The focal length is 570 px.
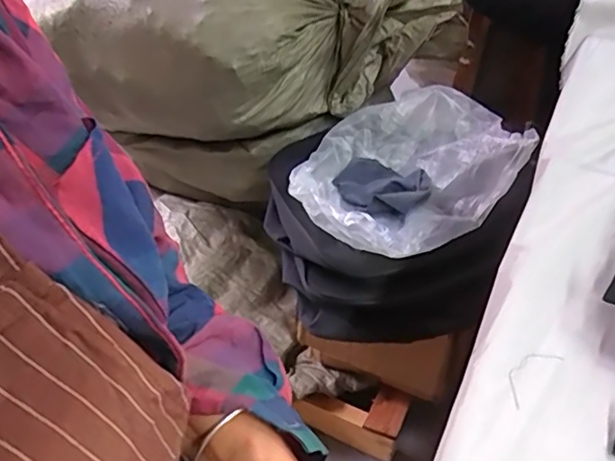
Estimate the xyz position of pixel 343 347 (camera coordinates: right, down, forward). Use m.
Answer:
(0.071, 0.228, 1.111)

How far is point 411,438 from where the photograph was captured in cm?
112.4

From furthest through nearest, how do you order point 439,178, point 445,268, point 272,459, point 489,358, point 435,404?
point 435,404 > point 439,178 > point 445,268 > point 489,358 > point 272,459

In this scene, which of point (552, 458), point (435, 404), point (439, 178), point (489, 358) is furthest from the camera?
point (435, 404)

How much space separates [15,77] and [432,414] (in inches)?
42.84

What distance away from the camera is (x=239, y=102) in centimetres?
111.5

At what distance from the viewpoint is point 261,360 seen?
346 mm

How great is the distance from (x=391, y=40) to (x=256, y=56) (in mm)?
321

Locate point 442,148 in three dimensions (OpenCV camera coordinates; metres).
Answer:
(0.252, -0.154, 1.057)

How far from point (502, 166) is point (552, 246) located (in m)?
0.461

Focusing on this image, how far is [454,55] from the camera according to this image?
1311 mm

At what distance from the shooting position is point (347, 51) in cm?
123.3

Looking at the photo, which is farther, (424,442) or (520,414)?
(424,442)

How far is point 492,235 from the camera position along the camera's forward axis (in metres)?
0.945

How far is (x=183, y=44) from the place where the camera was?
1086 mm

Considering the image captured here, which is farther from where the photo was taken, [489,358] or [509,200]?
[509,200]

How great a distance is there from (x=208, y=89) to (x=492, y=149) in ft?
1.821

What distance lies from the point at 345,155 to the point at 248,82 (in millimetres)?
235

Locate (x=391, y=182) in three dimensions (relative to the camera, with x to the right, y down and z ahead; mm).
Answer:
(153, -88, 1033)

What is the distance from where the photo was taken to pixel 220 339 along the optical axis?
339mm

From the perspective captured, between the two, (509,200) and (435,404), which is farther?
(435,404)

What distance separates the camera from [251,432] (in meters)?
0.284

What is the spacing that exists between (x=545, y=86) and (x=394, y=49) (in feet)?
1.805
